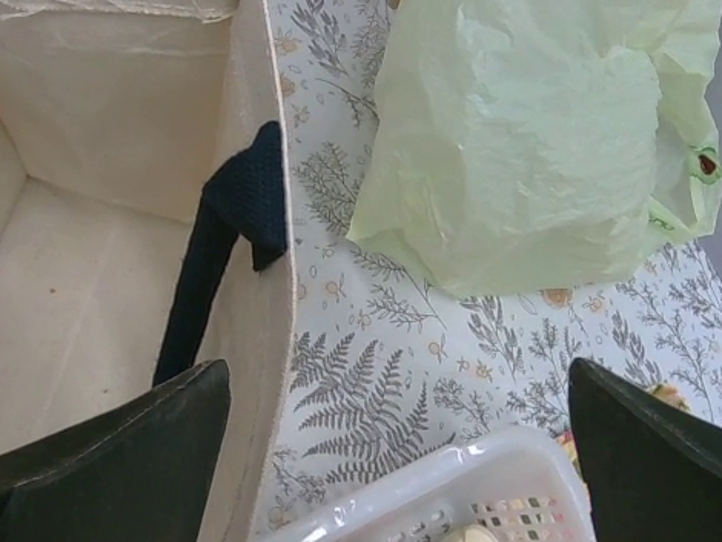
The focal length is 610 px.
To bring the beige canvas tote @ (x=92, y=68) within the gripper's grasp, should the gripper travel toward the camera image's right side? No
Which way should I slide the picture under the crop box to centre the pale green plastic bag @ (x=544, y=152), left or right? Left
